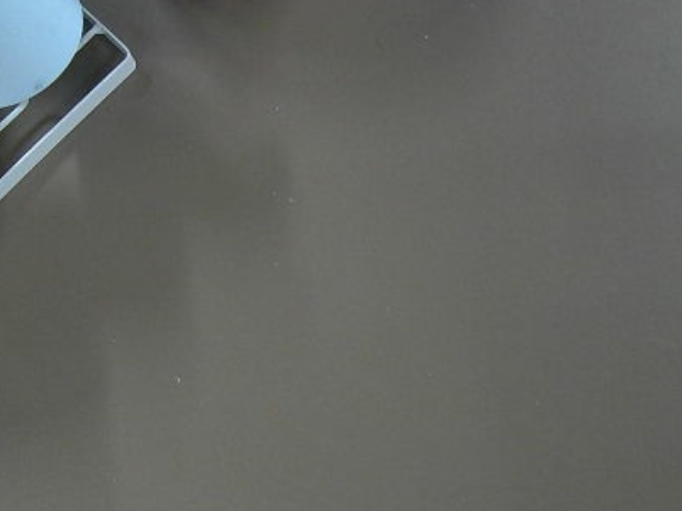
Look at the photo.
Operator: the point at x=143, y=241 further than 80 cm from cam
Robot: no
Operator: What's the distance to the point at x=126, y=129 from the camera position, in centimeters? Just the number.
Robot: 42.5
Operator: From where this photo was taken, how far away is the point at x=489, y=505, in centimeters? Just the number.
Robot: 39.0
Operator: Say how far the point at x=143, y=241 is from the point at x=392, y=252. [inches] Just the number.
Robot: 5.2
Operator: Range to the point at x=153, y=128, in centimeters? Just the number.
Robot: 42.6
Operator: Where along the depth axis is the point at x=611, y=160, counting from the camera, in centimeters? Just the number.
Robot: 42.5
